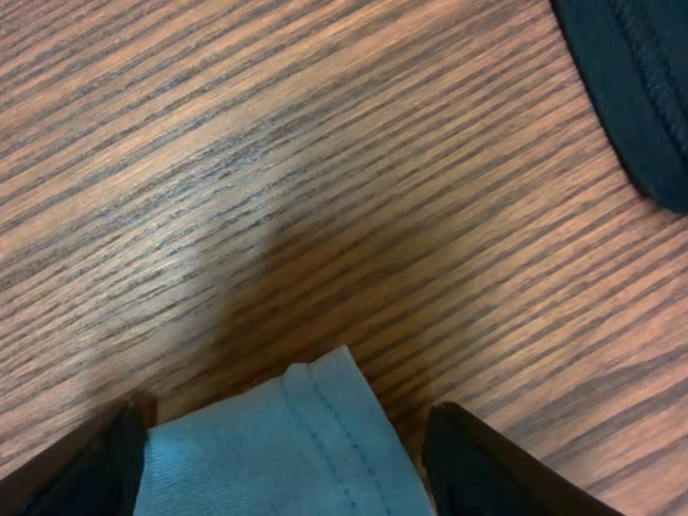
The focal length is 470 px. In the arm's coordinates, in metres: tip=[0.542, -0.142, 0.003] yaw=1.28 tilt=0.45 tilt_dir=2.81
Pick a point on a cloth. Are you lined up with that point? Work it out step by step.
Cloth: at (290, 450)
Spot straight below the gripper: (282, 421)
Gap right in the picture: about 0.001 m
Gap up in the picture: about -0.006 m
Picture right, in the arm's axes = (cos(yaw), sin(yaw)) = (cos(1.28), sin(1.28)) = (0.287, 0.958)
Picture up, in the arm's axes = (-sin(yaw), cos(yaw)) = (-0.958, 0.287)
Move = gap right * picture right + gap up * picture up = 0.001 * (0.287, 0.958) + (-0.006) * (-0.958, 0.287) = (0.006, -0.001) m
New position = tip + move = (0.542, -0.142) + (0.006, -0.001) = (0.548, -0.143) m
Distance to move = sqrt(0.006^2 + (-0.001)^2) = 0.006 m
Lined up (within 0.02 m)? 0.006 < 0.02, so yes
